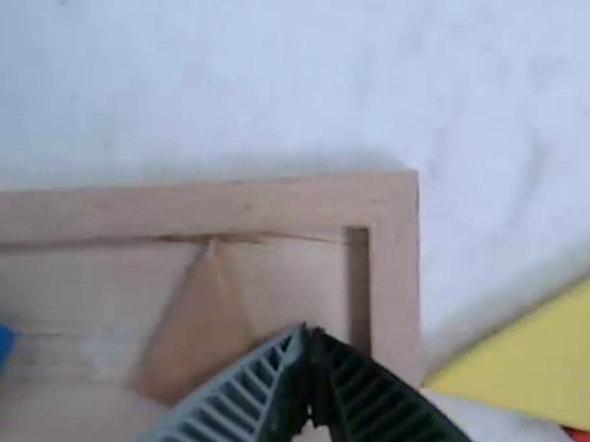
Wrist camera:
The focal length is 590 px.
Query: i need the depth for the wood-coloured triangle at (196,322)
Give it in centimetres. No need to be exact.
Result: About 12 cm from the camera.
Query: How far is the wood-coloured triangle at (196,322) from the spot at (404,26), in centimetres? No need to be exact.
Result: ~7 cm
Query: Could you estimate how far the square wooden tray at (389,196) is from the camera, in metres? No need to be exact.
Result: Estimated at 0.11 m.
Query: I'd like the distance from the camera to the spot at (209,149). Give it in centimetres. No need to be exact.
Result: Maybe 11 cm.
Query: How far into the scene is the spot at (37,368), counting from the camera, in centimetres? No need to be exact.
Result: It's about 12 cm away.
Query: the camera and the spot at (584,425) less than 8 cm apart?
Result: no
